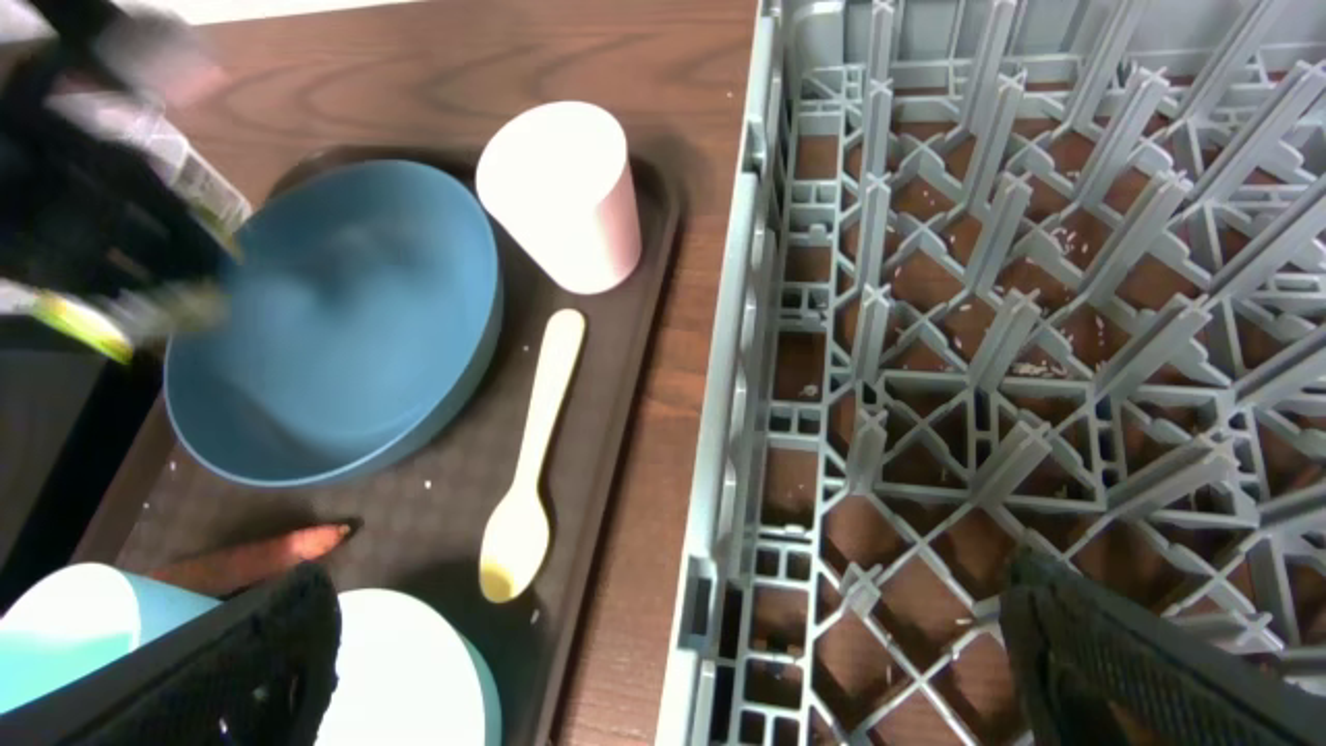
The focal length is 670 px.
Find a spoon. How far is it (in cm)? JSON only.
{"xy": [512, 550], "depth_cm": 33.0}
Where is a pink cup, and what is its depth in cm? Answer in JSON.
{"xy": [554, 185], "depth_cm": 33.2}
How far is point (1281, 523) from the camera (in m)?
0.255
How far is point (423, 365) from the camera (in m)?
0.392
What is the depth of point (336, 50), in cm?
54.8
